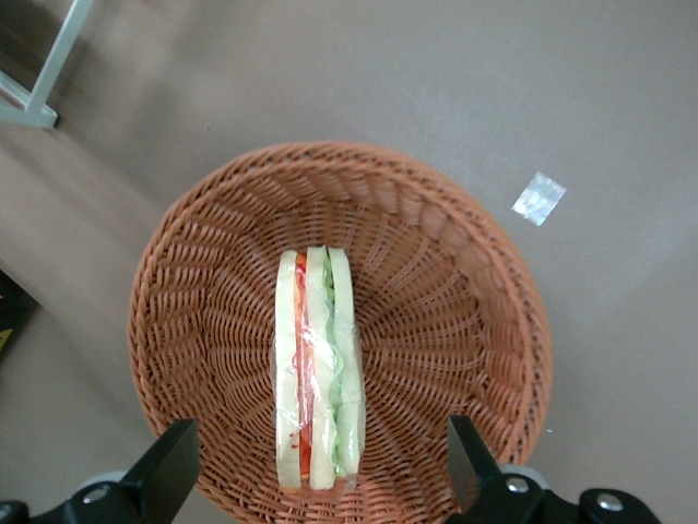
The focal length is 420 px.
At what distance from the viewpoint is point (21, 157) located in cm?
36.7

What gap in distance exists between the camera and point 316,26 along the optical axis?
31.0 cm

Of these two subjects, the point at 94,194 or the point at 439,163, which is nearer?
the point at 439,163

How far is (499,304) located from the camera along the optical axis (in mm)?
272

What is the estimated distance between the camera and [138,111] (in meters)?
0.343

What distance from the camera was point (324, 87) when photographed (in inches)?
12.43

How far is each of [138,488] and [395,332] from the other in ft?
0.752

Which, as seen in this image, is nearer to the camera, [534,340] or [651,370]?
[534,340]

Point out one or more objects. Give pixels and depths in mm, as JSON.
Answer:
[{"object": "sandwich", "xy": [316, 372], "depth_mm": 248}, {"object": "basket", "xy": [458, 318], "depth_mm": 309}]

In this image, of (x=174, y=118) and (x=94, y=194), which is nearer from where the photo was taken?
(x=174, y=118)

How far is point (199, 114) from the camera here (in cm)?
33.5

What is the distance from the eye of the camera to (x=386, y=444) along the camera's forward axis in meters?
0.335

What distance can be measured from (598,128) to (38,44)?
43.5cm

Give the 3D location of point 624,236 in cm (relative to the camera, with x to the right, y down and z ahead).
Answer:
(19.4, -1.8, 29.6)

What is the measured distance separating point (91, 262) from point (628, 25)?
0.447m

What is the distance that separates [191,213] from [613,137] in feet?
0.957

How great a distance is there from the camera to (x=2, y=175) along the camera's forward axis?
0.373 metres

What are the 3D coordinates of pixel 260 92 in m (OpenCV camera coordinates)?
(-0.067, -0.129, 0.324)
